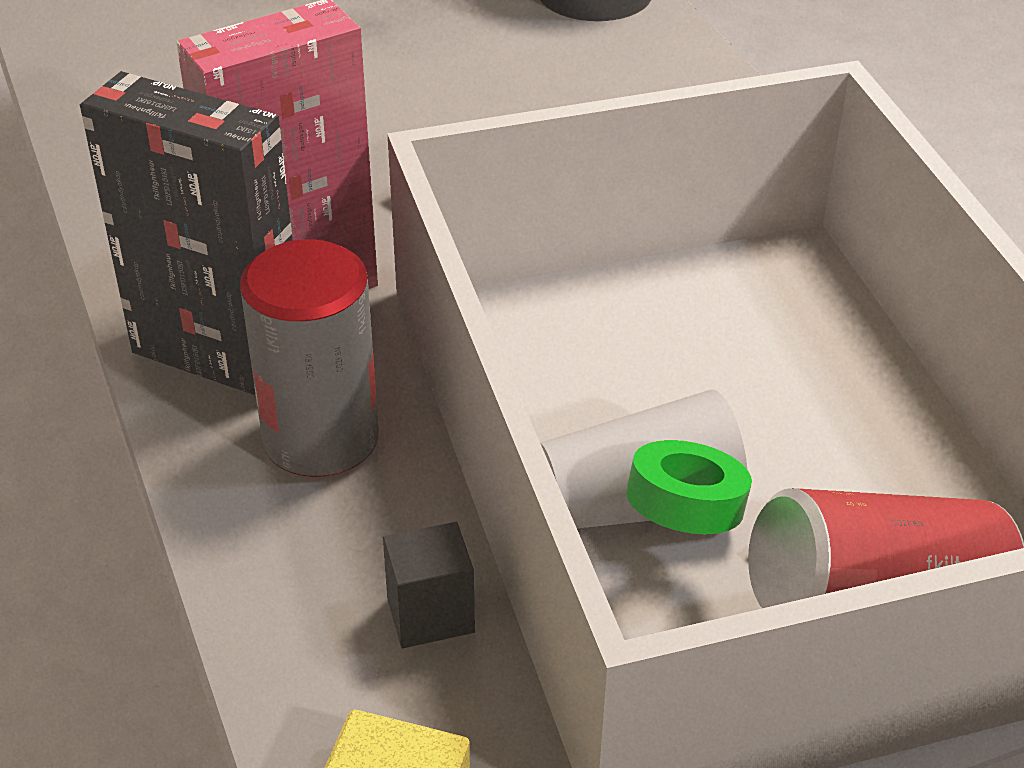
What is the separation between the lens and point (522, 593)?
77.8cm

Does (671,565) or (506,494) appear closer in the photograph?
(506,494)

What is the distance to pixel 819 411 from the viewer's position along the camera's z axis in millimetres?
915

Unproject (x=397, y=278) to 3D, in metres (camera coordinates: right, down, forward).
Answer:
(-0.072, -0.066, 0.982)

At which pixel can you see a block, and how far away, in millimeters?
[429, 584], 762 millimeters

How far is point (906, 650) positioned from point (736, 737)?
0.08 m

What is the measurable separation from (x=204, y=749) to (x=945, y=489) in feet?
2.86

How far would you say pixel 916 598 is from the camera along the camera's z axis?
26.14 inches

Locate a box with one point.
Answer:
[186,216]

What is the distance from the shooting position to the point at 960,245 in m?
0.88

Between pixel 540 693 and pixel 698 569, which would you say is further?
pixel 698 569

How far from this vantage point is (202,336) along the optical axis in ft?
2.99

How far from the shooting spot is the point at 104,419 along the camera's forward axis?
1.83 metres

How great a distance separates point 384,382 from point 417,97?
1.025 feet

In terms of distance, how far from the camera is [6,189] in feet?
7.09

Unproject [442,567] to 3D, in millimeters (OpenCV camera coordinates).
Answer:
(-34, 89, 765)

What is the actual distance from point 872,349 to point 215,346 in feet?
1.29

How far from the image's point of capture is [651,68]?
47.13 inches

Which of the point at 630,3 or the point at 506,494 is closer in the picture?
the point at 506,494
